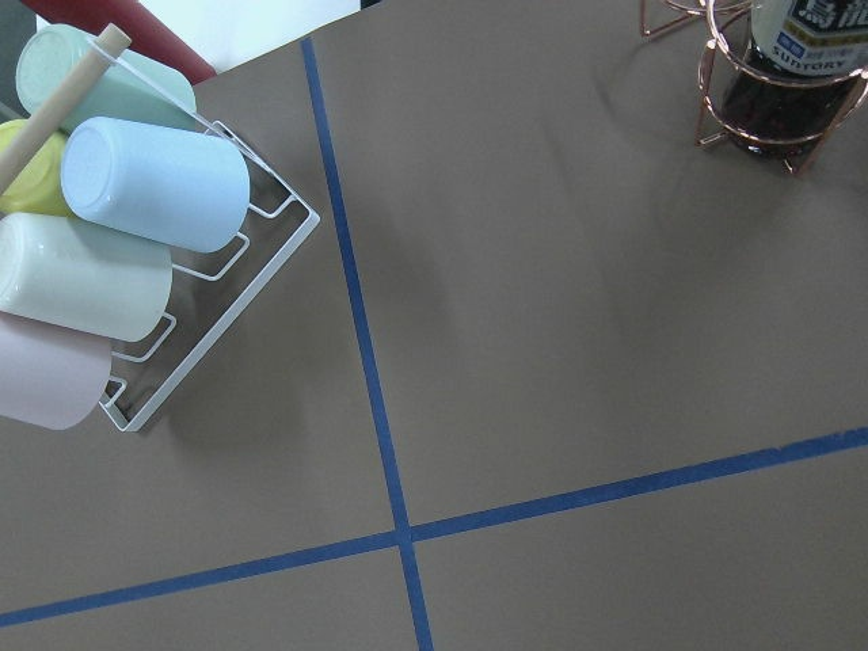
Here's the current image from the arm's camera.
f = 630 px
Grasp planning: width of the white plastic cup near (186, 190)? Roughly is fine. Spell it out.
six centimetres
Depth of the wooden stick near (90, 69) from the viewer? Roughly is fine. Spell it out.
thirty-four centimetres
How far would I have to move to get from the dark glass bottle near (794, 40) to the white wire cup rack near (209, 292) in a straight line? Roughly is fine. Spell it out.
forty-one centimetres
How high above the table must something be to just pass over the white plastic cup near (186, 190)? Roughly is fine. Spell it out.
sixteen centimetres
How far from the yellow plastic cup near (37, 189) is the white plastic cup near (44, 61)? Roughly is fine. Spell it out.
seven centimetres
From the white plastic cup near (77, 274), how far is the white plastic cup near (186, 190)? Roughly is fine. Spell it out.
eight centimetres
